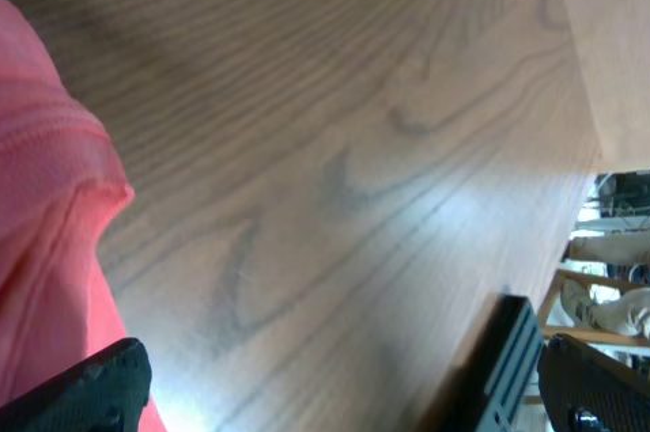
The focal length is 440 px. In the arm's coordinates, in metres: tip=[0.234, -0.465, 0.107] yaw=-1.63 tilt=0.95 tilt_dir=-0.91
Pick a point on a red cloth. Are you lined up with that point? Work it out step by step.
Red cloth: at (18, 184)
Spot straight below the gripper: (134, 310)
Offset right in the picture ≈ -0.046 m
Offset up in the picture ≈ 0.041 m
Picture right, in the arm's axes = (cos(yaw), sin(yaw)) = (cos(-1.63), sin(-1.63)) = (-0.059, -0.998)
Picture up, in the arm's axes = (-sin(yaw), cos(yaw)) = (0.998, -0.059)
Move = offset right * picture right + offset up * picture up = -0.046 * (-0.059, -0.998) + 0.041 * (0.998, -0.059) = (0.044, 0.043) m
Goal = tip + move = (0.234, -0.465) + (0.044, 0.043) = (0.278, -0.422) m
Length of the move = sqrt(0.044^2 + 0.043^2) = 0.062 m
Lined up (within 0.02 m)? 0.062 >= 0.02, so no
